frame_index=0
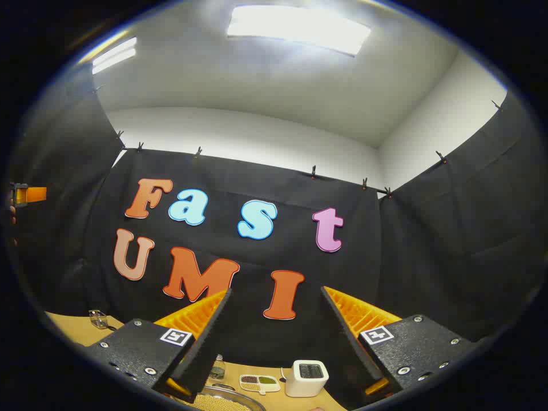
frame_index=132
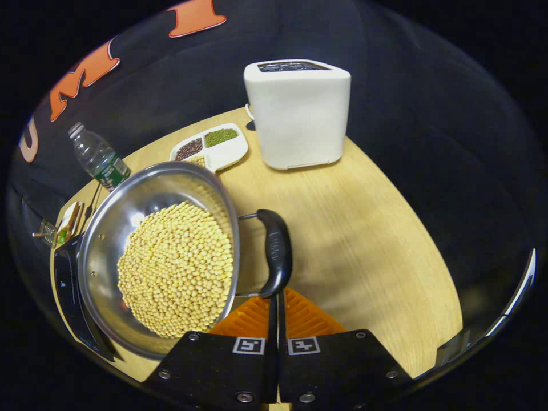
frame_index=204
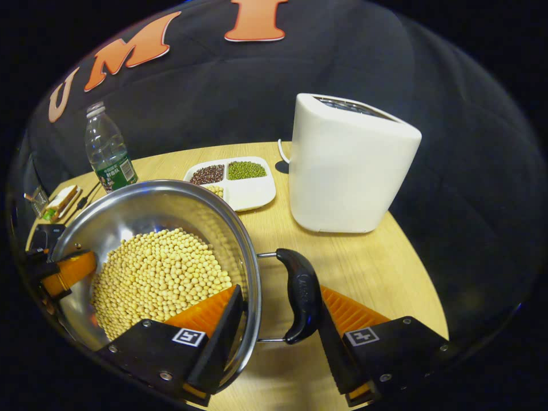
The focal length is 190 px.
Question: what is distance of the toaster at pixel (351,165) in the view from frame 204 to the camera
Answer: 6.0 inches from the camera.

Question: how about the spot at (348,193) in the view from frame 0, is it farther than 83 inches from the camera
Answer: no

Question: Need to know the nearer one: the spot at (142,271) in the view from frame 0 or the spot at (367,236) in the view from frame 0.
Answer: The spot at (142,271) in the view from frame 0 is nearer.

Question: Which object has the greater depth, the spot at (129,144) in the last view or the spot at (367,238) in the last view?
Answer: The spot at (129,144) in the last view lies farther out.

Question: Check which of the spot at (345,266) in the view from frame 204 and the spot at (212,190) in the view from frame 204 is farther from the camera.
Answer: The spot at (212,190) in the view from frame 204 is the farther one.

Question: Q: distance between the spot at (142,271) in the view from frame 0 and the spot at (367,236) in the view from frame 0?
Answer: It's about 47.4 inches.

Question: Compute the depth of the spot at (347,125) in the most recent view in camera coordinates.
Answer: I'd estimate 5.1 inches.

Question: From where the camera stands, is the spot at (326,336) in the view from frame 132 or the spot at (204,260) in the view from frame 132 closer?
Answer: Going with the spot at (326,336) in the view from frame 132.

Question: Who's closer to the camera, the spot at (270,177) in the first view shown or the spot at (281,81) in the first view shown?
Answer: The spot at (270,177) in the first view shown is closer to the camera.

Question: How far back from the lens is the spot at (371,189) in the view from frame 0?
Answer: I'd say 40.7 inches.

